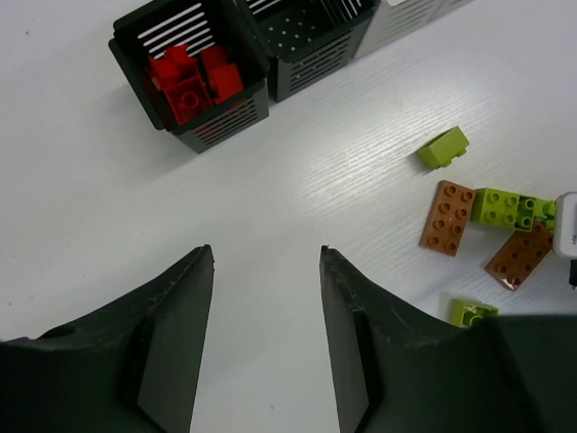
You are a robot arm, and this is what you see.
If you measured straight from the black bin at [220, 129] to pixel [108, 55] with a ruler, what would you get? Answer in cm.
=> 14.3 cm
If you measured straight from pixel [217, 360] to pixel [385, 169] with a ruler, what would you get? Answer in cm.
=> 23.2 cm
If you measured straight from pixel [239, 142] to pixel [483, 274] with a ruler, what would you get? Answer in cm.
=> 25.5 cm
If you measured straight from pixel [512, 76] to pixel [83, 181] with a ruler, what would you get? Answer in cm.
=> 40.9 cm
Where along the depth axis is the black bin at [220, 129], counting from the camera? Answer in cm.
=> 31.8 cm
Find the depth of pixel [239, 142]. Answer in cm.
=> 36.5 cm
